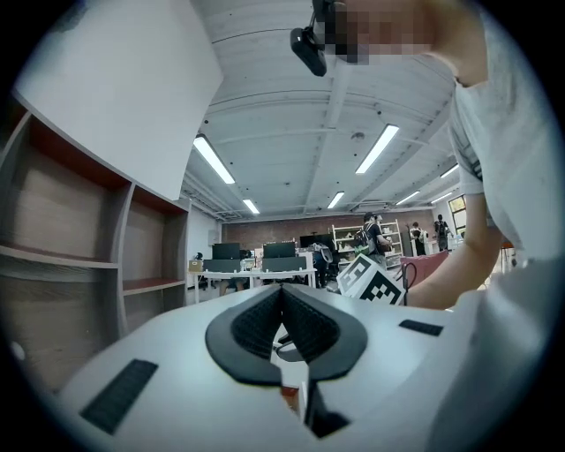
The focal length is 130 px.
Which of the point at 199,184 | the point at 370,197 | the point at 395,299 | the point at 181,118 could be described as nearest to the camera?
the point at 395,299

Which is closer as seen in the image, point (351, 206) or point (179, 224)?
point (179, 224)

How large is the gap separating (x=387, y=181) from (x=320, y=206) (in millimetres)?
2356

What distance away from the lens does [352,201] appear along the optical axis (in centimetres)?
460.1

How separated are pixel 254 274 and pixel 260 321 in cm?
237.1

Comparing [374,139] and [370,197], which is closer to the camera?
[374,139]

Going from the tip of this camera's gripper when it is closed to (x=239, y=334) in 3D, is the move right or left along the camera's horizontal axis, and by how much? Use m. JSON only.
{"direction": "left", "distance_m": 0.031}

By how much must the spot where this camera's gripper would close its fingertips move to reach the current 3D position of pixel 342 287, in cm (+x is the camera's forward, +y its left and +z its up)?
(6.1, -8.1, -3.9)

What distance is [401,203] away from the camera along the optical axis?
4325mm

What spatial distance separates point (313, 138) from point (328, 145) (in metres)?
0.29

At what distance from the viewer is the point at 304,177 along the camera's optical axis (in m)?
3.24

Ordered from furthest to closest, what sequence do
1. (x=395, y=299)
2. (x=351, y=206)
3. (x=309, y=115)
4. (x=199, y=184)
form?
(x=351, y=206)
(x=199, y=184)
(x=309, y=115)
(x=395, y=299)

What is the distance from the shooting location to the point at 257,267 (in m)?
2.43

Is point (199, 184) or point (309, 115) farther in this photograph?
point (199, 184)

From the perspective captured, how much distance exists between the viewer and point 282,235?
4.75 m

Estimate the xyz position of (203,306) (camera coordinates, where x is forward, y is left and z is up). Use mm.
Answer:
(72, 51, -55)

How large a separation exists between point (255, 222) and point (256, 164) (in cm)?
259.5

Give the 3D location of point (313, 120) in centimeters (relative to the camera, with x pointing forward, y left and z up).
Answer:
(165.8, -48.9, 154.3)

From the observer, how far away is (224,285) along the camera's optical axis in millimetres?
2712

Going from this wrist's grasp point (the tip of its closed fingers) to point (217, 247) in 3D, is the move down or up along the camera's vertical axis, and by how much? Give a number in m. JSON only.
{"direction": "down", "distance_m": 0.444}

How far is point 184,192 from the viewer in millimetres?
3236

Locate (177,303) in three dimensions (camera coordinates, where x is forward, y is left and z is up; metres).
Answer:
(0.389, 0.400, -0.307)

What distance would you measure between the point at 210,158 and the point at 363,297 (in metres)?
2.19

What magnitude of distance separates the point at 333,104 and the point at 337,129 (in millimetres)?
364

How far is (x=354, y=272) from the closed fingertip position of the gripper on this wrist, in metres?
0.12

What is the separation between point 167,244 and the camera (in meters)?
0.44

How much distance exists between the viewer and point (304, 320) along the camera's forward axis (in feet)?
0.26
